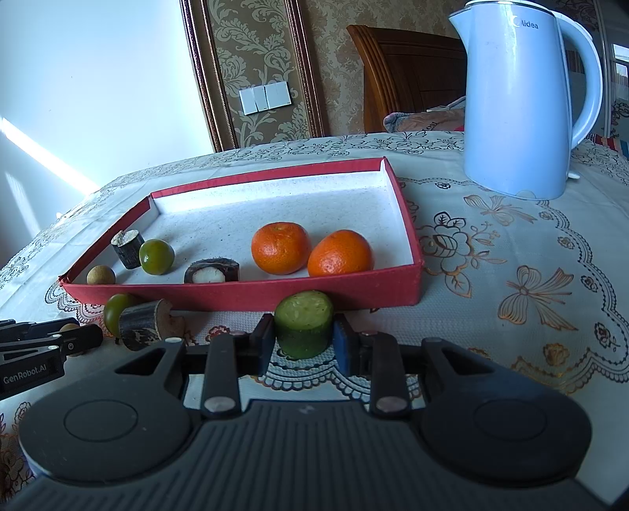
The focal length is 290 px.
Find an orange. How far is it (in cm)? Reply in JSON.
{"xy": [341, 252], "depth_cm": 17.1}
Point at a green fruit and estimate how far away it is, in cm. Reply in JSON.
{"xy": [156, 252], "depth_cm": 24.0}
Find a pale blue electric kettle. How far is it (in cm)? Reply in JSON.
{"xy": [521, 133], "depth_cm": 23.3}
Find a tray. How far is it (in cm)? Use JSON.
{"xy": [206, 219], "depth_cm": 33.3}
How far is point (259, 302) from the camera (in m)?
0.182
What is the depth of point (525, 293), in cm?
15.6
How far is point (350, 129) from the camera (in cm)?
116.4
